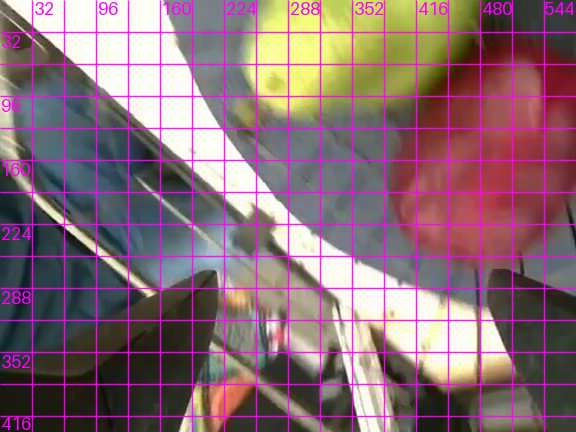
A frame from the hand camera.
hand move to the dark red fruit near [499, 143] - right: 4.9 cm / up: 3.5 cm / forward: 2.9 cm
